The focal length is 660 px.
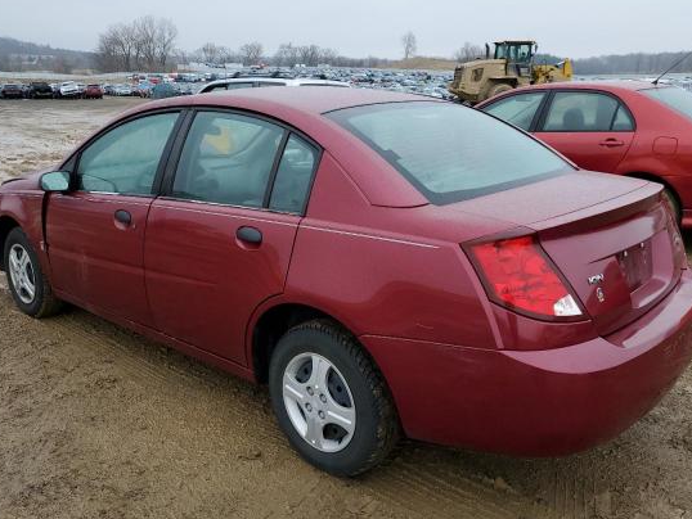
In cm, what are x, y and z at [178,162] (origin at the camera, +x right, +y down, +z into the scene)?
(-83, -48, 325)

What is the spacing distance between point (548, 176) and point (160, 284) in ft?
6.27

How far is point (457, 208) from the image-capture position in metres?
2.42

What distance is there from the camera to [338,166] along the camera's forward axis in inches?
102

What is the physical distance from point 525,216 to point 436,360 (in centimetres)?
59

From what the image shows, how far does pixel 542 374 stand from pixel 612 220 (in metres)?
0.70

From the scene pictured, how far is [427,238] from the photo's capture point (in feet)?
7.44

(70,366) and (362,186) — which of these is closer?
(362,186)

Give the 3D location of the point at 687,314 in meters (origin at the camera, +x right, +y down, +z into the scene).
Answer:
(1.31, 0.21, 2.58)

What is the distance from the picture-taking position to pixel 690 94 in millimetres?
6420

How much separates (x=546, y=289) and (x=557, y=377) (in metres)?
0.28

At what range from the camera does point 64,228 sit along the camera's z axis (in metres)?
3.84

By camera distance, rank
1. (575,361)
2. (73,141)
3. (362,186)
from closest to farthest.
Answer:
(575,361)
(362,186)
(73,141)

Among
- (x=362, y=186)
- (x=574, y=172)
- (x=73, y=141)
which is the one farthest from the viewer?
(x=73, y=141)

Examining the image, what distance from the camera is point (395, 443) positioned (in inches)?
102

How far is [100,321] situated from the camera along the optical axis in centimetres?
445

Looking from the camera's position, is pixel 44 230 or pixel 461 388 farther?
pixel 44 230

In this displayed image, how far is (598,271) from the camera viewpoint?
2277 mm

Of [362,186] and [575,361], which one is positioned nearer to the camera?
[575,361]

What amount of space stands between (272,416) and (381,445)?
888 mm

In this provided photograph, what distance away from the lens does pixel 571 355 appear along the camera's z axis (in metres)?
2.14

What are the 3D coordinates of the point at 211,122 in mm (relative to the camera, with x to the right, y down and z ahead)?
(-656, -668, 3206)

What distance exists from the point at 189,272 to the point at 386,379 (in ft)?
3.73
